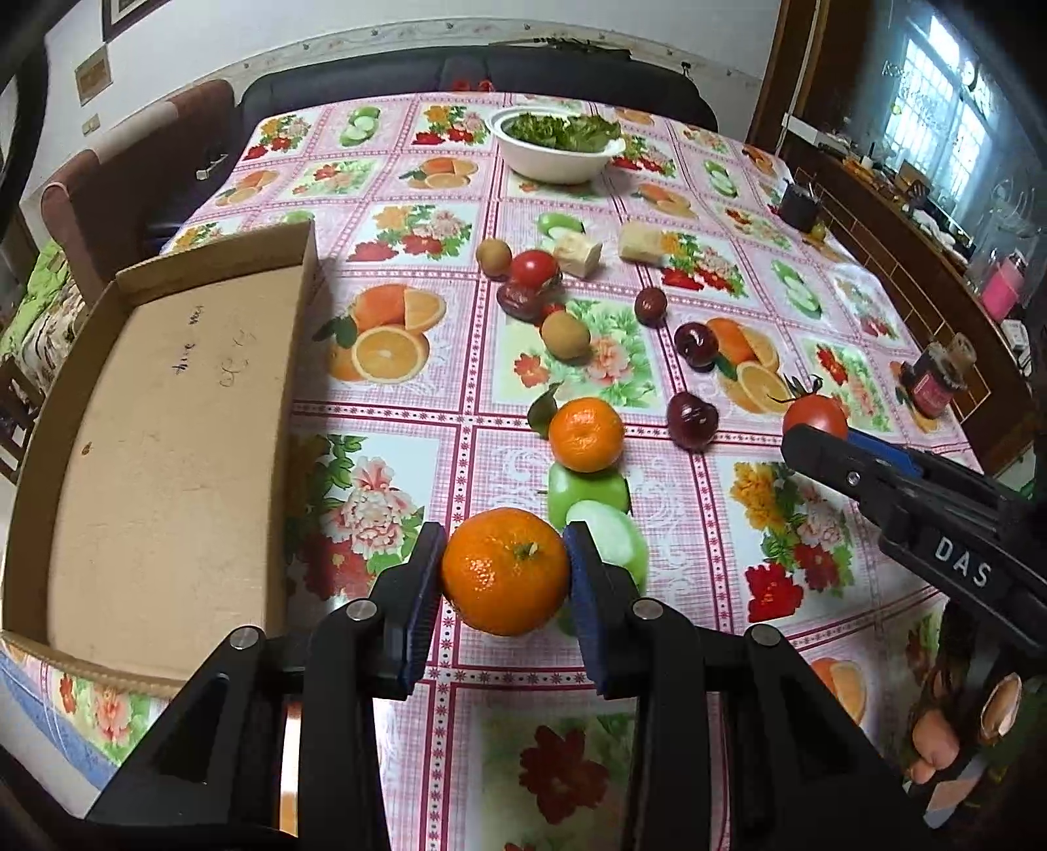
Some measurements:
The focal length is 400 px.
1. Give your best guess for how wide the tomato at x=536, y=270 is. Tell me briefly.
Something like 3.2 cm.
2. What is the distance between the camera and the tomato at x=536, y=270? Tell me briefly.
About 23.9 cm from the camera.
